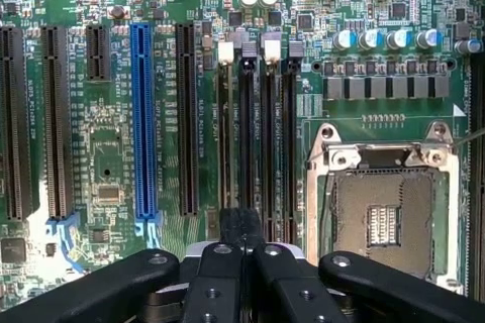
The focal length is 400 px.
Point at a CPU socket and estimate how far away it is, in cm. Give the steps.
Position in the image: (385, 216)
Edges: (305, 209), (458, 206)
Size in the image = √((458 - 305)² + (209 - 206)²) = 153 px
Real size ≈ 7.8 cm
Depth = focal length · real size / size in the image = 400 · 7.8 / 153 = 20.4 cm
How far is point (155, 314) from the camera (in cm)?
10.0
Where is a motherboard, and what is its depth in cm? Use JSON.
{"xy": [108, 166], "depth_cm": 19.5}
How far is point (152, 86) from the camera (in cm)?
19.0
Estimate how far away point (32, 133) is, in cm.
19.3
